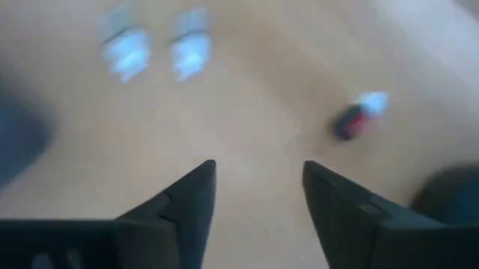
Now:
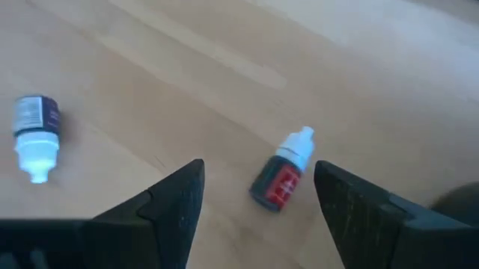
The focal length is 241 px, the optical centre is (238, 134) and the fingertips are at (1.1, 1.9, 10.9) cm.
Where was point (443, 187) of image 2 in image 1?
[453, 158]
